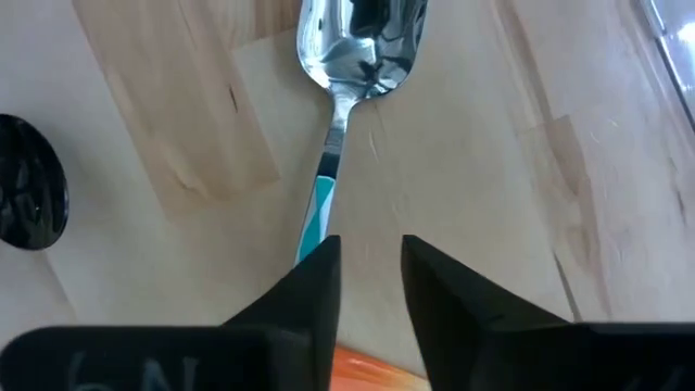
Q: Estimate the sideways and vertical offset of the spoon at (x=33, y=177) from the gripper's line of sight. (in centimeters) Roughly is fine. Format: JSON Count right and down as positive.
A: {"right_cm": -11, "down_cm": -2}
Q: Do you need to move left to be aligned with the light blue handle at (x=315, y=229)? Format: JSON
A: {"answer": true}
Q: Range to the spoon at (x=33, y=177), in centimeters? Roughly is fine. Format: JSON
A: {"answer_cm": 11}
